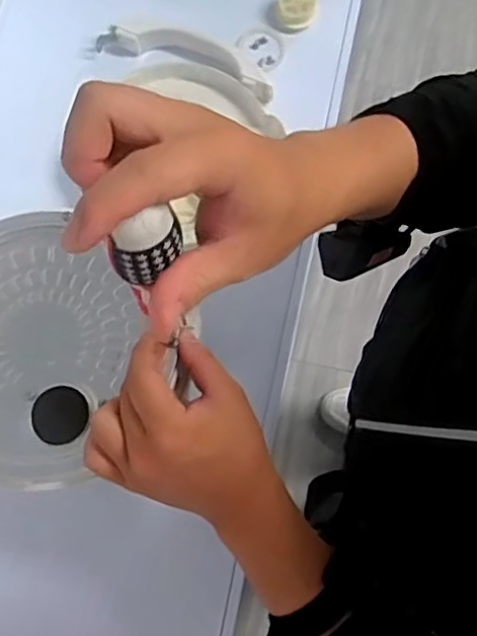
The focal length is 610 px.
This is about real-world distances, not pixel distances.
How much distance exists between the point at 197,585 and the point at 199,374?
37.2cm

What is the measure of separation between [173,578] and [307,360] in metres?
0.987

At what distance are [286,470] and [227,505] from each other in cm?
119.9

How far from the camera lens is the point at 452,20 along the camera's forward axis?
1861 mm

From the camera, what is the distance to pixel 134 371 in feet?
1.252

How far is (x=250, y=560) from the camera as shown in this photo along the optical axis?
0.411m

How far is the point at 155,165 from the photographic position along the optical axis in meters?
0.243

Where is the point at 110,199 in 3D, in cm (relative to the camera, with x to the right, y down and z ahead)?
(-4.8, -4.5, 23.8)

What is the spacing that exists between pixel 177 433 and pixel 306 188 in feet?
0.555

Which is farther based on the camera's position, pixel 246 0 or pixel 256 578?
pixel 246 0

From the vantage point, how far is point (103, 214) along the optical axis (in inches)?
9.43

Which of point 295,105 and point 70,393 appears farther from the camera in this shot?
point 295,105

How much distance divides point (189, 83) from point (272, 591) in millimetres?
537

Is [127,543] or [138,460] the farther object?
[127,543]

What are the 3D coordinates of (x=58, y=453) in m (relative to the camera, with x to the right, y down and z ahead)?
(-0.125, 0.094, 0.435)

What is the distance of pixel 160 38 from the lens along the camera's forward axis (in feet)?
2.257

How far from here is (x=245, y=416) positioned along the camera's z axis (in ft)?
1.341

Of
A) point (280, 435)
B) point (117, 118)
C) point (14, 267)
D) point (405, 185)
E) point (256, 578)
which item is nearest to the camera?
point (117, 118)

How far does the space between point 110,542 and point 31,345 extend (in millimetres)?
326

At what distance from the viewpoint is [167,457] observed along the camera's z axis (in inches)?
14.73

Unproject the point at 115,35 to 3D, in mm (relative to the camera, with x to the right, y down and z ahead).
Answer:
(-134, -310, 690)

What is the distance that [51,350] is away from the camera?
17.74 inches

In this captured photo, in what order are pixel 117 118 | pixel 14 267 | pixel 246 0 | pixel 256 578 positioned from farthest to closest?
pixel 246 0, pixel 14 267, pixel 256 578, pixel 117 118
